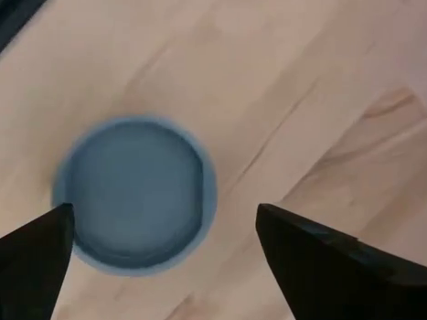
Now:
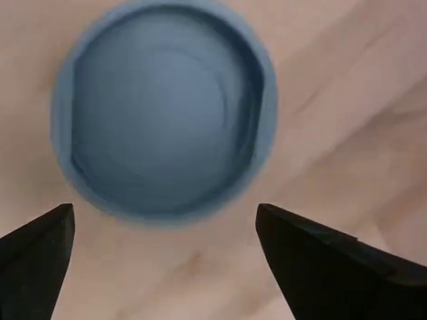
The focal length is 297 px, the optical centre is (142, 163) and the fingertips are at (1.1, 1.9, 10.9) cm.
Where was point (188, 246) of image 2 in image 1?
[179, 290]
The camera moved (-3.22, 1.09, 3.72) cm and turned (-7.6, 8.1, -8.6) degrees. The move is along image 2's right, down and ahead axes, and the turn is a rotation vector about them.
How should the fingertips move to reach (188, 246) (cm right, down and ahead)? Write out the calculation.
Same point in image 1: (179, 290)
Lens distortion: small
Without the rotation = (179, 290) rotated by (7.6, -8.1, 8.6) degrees = (121, 246)
Parallax in x = 121 - 188 = -67 px
Pixels from centre = 121 - 142 = -21 px
Depth = (focal length * move right - pixels from centre * move ahead) / parallax = (297 * (-3.22) - (-21) * 3.72) / (-67) = (-956.34 - (-78.12)) / (-67) = -878.22 / (-67) = 13.1 cm
Right of the camera = (x - centre x) * depth / focal length = (188 - 142) * 13.1 / 297 = 2.0 cm
Down from the camera = (y - centre y) * depth / focal length = (246 - 163) * 13.1 / 297 = 3.7 cm
Offset = (right, down, depth) - fingertips = (2.0, 3.7, 13.1) - (1.1, 1.9, 10.9) = (0.9, 1.8, 2.2) cm
Would closing now pinch that exact spot? no
